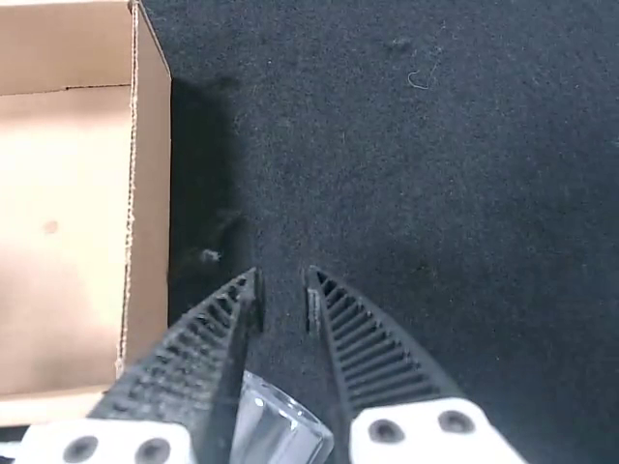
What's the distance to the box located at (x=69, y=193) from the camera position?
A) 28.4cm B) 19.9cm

B) 19.9cm

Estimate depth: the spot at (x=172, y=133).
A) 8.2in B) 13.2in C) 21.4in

A) 8.2in

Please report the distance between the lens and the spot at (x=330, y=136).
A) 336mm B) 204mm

B) 204mm

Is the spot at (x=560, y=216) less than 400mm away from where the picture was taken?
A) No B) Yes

B) Yes

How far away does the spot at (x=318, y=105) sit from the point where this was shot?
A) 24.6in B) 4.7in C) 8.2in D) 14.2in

C) 8.2in

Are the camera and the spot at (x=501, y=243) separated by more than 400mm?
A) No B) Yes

A) No

